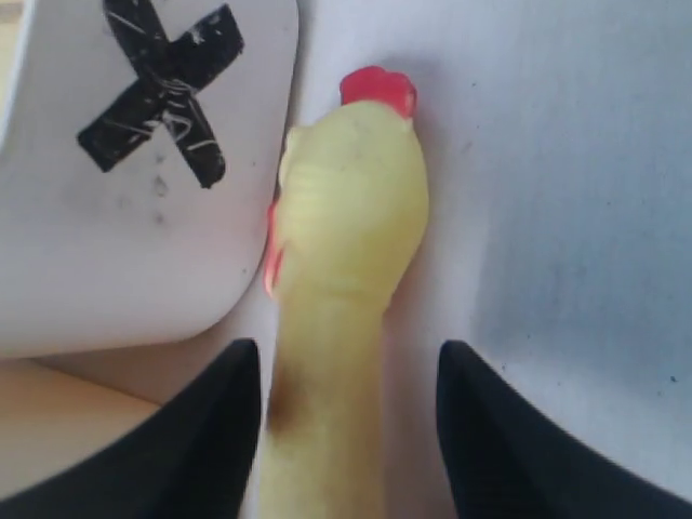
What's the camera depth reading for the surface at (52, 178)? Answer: 12.1 cm.
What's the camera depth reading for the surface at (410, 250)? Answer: 14.1 cm.
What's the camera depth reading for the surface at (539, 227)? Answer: 13.6 cm.
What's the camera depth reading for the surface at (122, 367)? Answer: 22.8 cm.
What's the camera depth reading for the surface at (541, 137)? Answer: 13.9 cm.
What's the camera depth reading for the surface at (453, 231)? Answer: 14.9 cm.
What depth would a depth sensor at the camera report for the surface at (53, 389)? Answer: 19.9 cm.
